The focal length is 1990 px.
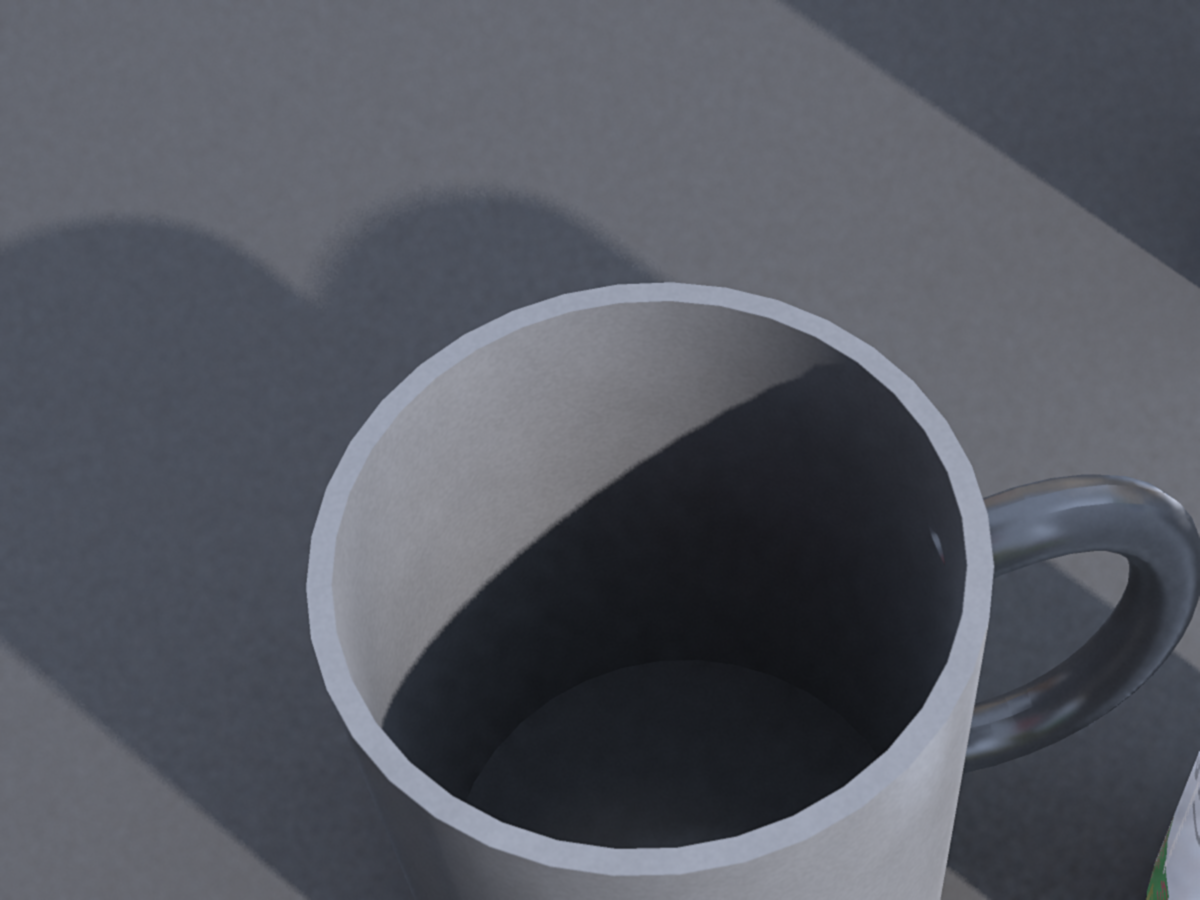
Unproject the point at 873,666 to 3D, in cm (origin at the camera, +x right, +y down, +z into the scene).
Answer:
(4.1, 3.3, 30.2)

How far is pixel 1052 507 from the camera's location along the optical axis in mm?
247

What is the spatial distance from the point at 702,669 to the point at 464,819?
121mm

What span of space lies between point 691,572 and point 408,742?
5.4 cm

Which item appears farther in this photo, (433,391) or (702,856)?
(433,391)

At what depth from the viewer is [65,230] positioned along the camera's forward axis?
1.328 ft

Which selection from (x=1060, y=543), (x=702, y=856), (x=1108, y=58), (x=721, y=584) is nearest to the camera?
(x=702, y=856)

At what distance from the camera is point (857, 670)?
309mm

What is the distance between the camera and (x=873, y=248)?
0.39 metres

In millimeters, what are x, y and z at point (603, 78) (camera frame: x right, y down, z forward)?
(1, -78, 417)

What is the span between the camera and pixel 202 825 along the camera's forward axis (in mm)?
329

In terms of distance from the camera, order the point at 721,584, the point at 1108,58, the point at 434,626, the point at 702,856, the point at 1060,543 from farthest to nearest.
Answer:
1. the point at 1108,58
2. the point at 721,584
3. the point at 434,626
4. the point at 1060,543
5. the point at 702,856

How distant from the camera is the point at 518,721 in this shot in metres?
0.33

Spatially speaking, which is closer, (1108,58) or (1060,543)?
(1060,543)

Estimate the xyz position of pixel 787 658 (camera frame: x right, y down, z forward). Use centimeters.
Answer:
(3.0, 3.4, 32.4)

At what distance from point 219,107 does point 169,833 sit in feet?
0.54

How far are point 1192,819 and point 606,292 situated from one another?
0.348 ft

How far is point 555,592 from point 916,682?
0.06 m

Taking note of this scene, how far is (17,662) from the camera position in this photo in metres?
0.35

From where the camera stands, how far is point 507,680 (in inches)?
12.49

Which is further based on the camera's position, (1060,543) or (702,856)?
(1060,543)

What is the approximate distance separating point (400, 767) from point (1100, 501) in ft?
0.31

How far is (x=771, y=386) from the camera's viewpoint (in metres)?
0.26
